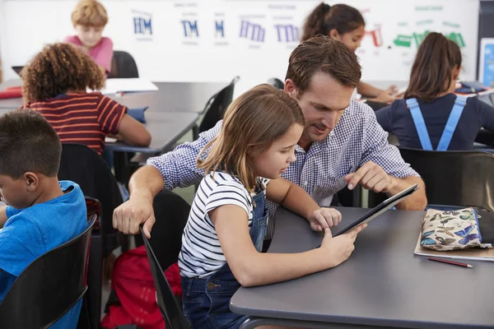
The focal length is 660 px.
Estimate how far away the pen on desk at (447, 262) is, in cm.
155.4
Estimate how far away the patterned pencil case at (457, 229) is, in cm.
164.8
